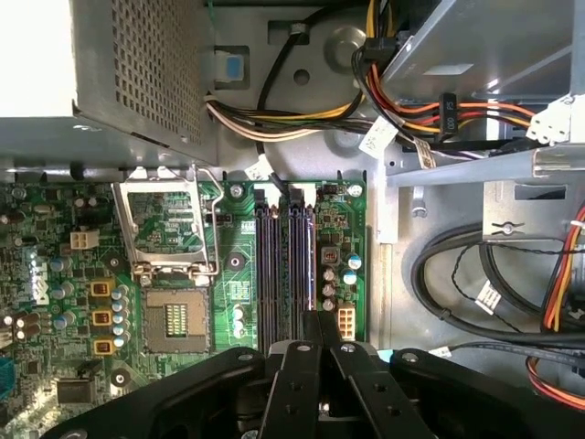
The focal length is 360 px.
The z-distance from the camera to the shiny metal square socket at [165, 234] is 0.222 m.
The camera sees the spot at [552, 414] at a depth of 0.079 m.
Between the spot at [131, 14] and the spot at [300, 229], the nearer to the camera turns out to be the spot at [131, 14].
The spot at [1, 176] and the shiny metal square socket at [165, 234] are 0.107 m apart.
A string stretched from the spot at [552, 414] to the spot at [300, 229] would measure 0.153 m.
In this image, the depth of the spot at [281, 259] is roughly 0.219 m.
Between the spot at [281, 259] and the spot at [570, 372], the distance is 0.213 m.
